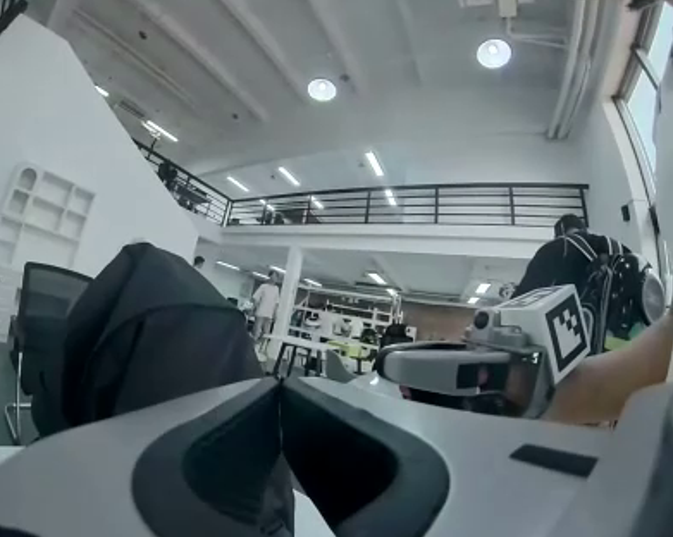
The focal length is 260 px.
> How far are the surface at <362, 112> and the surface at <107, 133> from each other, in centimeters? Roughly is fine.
585cm
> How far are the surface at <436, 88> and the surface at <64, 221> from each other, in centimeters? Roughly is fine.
733cm
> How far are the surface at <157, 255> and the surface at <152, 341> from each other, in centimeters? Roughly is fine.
12cm
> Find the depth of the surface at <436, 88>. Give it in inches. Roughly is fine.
205in
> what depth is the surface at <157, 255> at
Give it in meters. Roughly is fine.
0.25m
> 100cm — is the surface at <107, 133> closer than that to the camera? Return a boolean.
false
